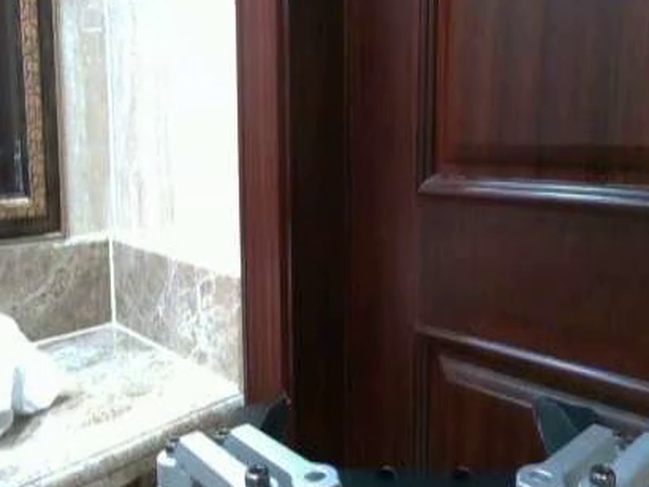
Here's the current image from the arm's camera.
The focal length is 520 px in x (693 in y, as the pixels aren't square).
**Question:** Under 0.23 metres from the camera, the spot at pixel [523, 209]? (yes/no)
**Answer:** no

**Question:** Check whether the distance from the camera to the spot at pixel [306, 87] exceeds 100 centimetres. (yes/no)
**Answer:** no

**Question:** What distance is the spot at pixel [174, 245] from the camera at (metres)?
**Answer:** 0.782 metres

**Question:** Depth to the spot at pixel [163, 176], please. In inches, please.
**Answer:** 31.6 inches

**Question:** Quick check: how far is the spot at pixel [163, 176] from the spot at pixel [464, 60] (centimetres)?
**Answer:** 47.3 centimetres

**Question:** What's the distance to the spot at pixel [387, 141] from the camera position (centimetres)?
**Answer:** 62.1 centimetres

